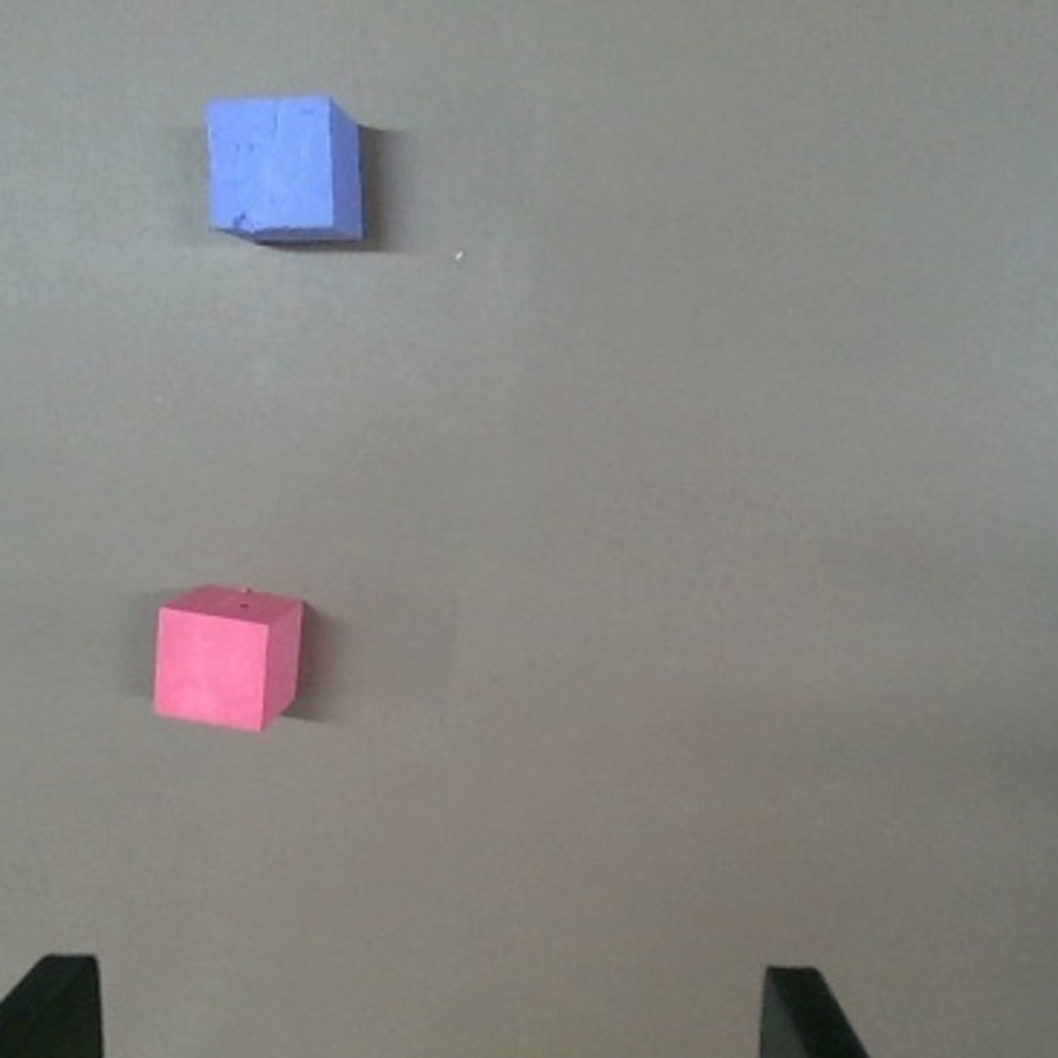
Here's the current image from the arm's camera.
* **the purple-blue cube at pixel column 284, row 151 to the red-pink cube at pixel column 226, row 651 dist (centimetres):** 25
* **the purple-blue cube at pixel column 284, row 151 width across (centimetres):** 7
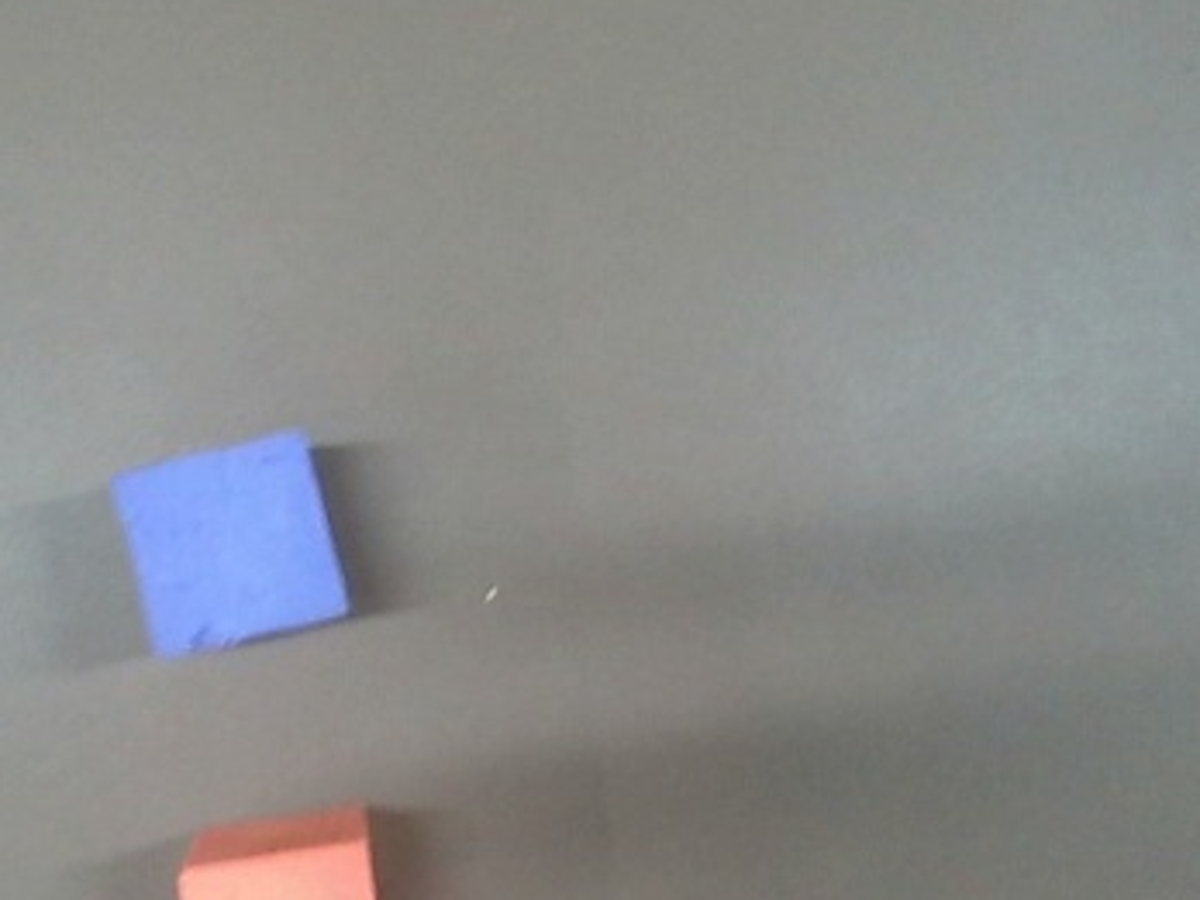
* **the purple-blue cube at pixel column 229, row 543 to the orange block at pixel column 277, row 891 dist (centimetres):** 11
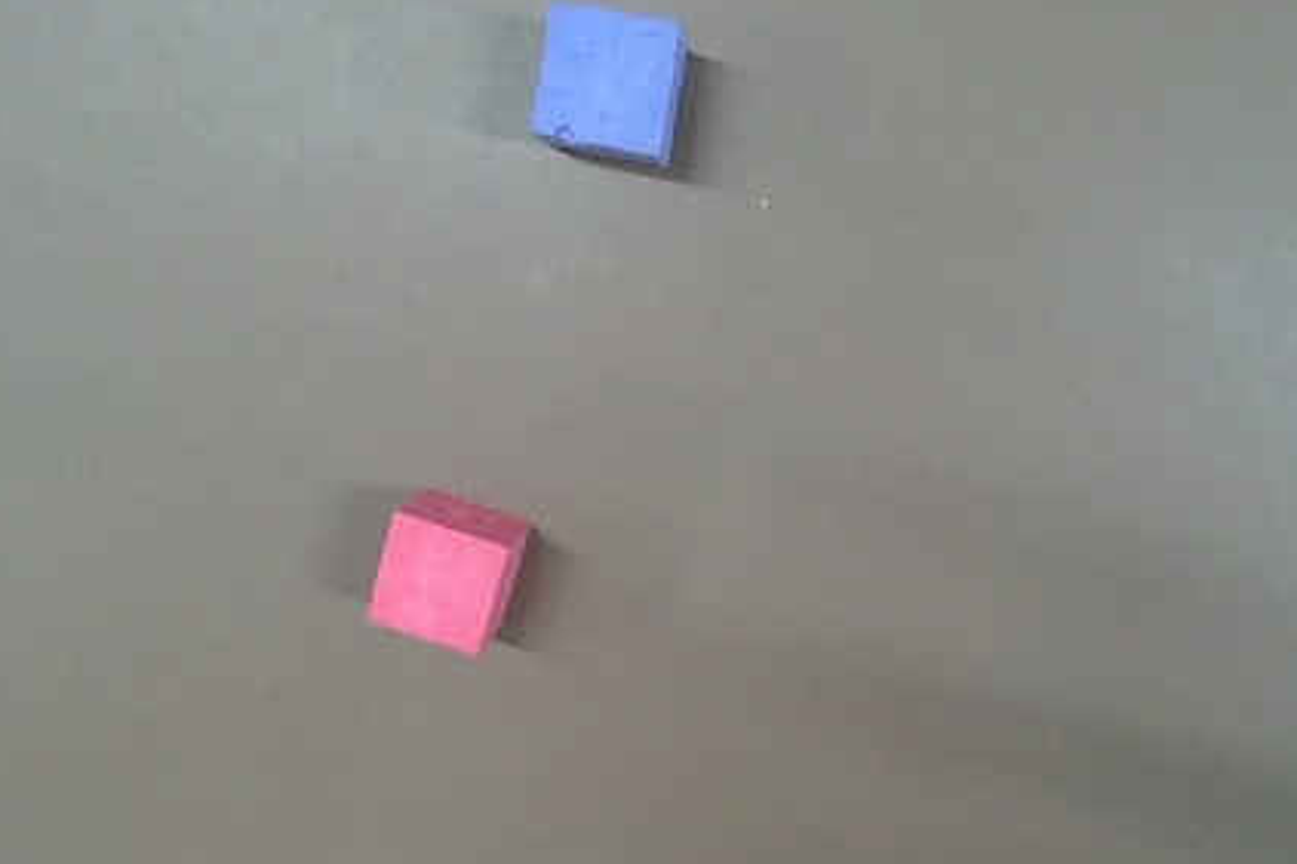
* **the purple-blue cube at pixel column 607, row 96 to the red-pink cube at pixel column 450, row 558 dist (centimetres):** 23
